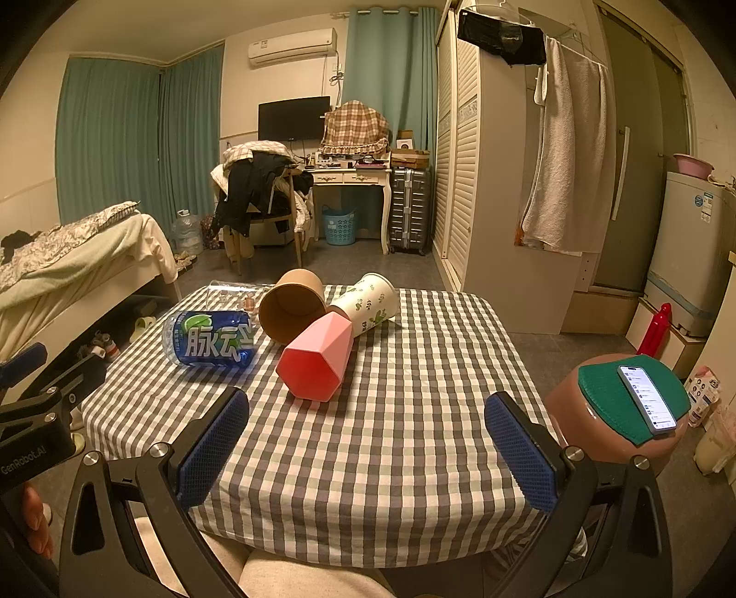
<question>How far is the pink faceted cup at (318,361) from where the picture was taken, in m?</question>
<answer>About 0.253 metres</answer>
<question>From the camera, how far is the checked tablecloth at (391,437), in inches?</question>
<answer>About 9.3 inches</answer>
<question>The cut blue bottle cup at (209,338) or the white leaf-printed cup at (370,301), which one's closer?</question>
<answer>The cut blue bottle cup</answer>
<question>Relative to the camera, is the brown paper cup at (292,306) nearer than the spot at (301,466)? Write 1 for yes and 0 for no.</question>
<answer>0</answer>
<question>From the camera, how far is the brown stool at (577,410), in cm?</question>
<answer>About 32.5 centimetres</answer>
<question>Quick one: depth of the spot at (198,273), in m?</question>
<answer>About 1.938 metres</answer>
